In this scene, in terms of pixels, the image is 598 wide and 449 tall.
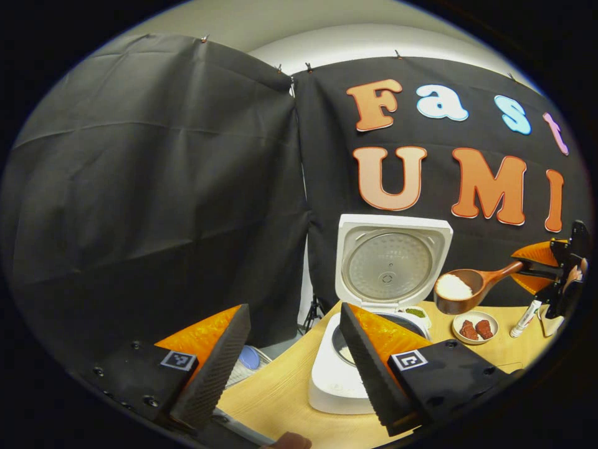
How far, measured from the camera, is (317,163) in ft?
3.37

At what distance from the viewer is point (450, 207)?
62.8 cm

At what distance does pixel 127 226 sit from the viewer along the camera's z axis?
0.37m

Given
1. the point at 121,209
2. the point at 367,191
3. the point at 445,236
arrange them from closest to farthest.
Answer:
the point at 445,236, the point at 121,209, the point at 367,191

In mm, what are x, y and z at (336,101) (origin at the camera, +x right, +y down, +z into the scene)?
(208, -765, 886)

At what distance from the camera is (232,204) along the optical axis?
0.69 m

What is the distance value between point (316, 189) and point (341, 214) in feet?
0.68

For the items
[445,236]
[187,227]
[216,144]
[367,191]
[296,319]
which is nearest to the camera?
[445,236]

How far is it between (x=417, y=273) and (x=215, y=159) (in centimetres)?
69.2

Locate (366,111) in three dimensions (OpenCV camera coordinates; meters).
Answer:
(0.335, -0.627, 0.795)

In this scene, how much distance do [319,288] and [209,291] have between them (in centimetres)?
73.2

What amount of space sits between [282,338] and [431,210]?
4.382 feet

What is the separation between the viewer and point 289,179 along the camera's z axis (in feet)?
3.24

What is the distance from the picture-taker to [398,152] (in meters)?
0.74

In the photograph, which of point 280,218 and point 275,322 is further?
point 275,322

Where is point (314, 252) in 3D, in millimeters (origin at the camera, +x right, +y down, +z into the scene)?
(89, 186, 1138)

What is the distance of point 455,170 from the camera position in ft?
1.92

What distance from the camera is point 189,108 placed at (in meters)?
0.48

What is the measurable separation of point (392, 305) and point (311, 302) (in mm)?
944

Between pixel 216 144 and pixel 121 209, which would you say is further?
pixel 216 144

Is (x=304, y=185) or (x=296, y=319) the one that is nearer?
(x=304, y=185)

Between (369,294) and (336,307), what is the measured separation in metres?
0.32

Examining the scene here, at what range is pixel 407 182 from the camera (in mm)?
740
